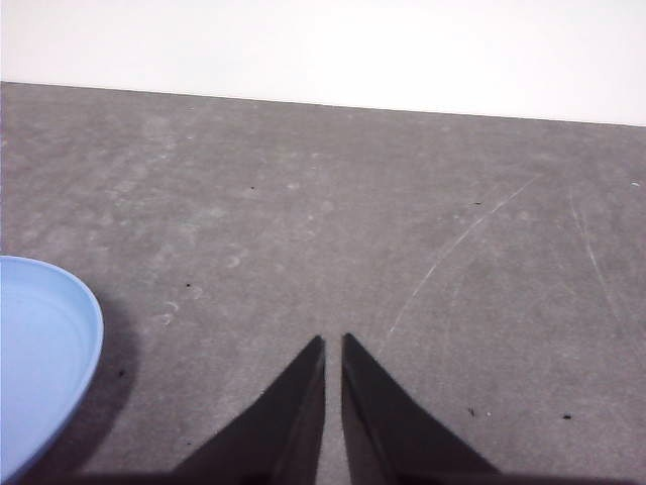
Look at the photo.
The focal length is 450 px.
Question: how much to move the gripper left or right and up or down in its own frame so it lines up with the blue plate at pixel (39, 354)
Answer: 16.9 centimetres to the left, 8.4 centimetres down

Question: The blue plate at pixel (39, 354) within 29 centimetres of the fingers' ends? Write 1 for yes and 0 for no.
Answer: 1

